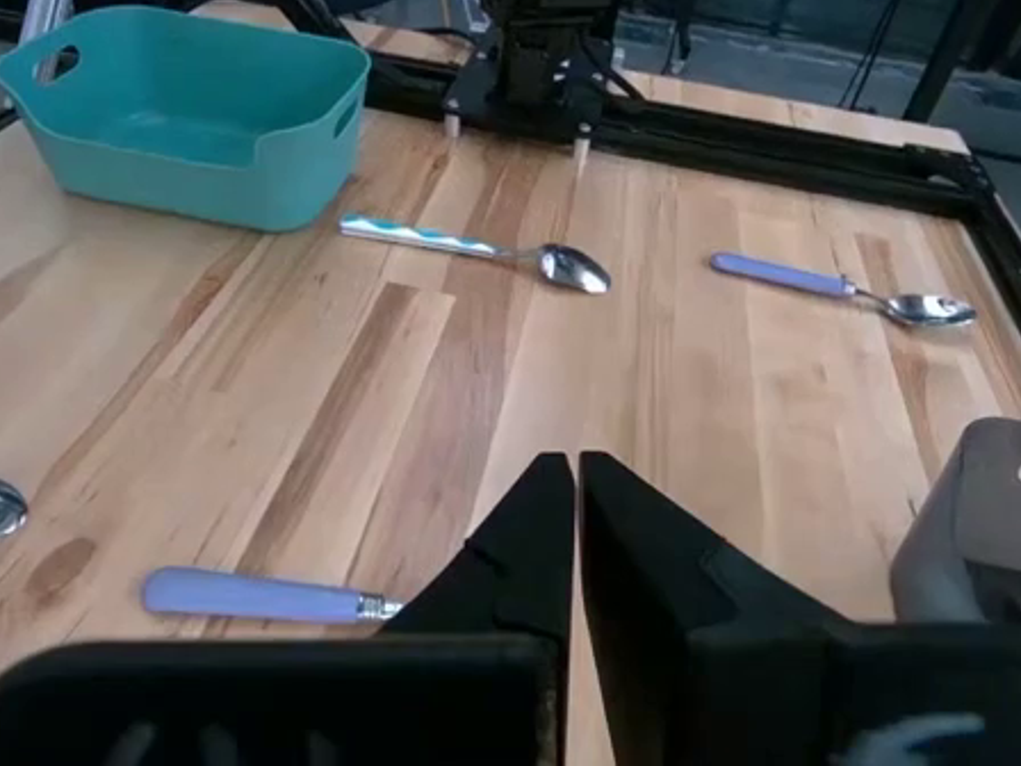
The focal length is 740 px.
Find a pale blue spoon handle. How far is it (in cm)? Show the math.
Location: (190, 591)
Endpoints: (144, 588), (358, 602)
Span in pixels = √((358 - 144)² + (602 - 588)²) = 214 px
Actual span ≈ 8.5 cm
Distance from the camera = focal length · actual span / span in pixels = 740 · 8.5 / 214 = 29.4 cm
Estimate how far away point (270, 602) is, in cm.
28.9
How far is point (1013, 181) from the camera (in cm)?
273.8
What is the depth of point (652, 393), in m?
0.407
